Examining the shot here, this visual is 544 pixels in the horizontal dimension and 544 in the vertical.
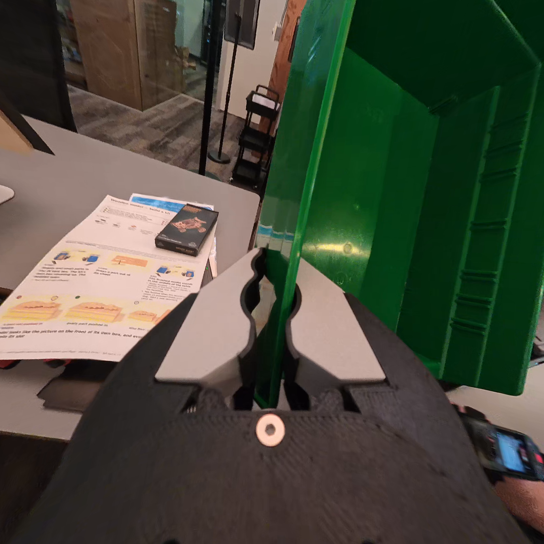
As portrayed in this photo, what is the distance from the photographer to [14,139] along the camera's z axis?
0.43 m

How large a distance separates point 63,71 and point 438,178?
1221 mm

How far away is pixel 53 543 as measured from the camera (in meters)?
0.04

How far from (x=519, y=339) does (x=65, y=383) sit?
1.649 ft

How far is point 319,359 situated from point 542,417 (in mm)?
838

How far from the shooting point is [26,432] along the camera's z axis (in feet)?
0.90

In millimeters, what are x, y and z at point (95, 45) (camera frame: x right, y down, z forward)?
(-1752, -2246, 2260)

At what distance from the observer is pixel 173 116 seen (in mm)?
2846

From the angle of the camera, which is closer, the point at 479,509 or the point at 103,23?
the point at 479,509

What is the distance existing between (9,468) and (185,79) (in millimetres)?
4652

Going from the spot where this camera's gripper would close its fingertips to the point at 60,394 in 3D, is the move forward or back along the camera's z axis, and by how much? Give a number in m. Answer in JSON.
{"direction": "forward", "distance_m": 0.154}

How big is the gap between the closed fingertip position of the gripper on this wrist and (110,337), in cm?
31.1

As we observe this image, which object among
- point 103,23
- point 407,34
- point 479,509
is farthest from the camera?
point 103,23

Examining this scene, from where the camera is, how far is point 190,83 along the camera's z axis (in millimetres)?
3966

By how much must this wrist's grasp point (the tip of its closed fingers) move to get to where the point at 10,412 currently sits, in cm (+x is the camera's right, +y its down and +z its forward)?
(-32.4, 19.0, 13.1)

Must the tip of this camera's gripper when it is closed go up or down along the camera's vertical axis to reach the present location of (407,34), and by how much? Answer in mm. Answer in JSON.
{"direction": "up", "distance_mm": 171}

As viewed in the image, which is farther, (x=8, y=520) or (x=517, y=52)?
(x=8, y=520)

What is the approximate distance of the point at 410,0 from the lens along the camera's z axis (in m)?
0.16

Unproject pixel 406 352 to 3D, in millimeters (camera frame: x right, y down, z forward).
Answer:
(41, 25, 70)

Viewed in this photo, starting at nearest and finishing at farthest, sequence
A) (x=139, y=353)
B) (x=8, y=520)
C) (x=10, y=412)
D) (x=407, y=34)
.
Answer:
(x=139, y=353) < (x=407, y=34) < (x=10, y=412) < (x=8, y=520)

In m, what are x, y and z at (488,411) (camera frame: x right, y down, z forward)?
(0.471, 0.304, 0.497)

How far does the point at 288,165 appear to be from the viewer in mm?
125

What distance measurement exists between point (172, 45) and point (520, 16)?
13.627 ft

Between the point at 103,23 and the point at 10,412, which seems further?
the point at 103,23

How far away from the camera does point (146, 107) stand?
2.71 meters

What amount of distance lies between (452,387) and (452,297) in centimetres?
44.4

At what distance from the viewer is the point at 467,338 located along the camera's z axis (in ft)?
0.64
